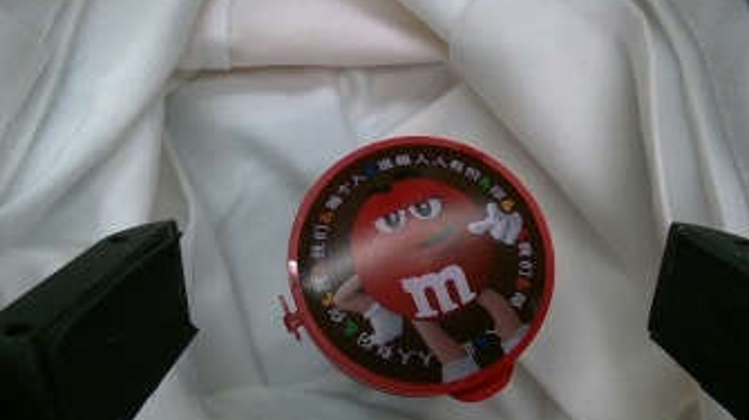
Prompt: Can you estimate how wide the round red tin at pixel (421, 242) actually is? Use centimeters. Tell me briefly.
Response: Edge to edge, the round red tin at pixel (421, 242) spans 6.3 centimeters.

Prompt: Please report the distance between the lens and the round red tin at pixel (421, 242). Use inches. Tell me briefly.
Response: Measured from the camera, the round red tin at pixel (421, 242) is 4.6 inches away.

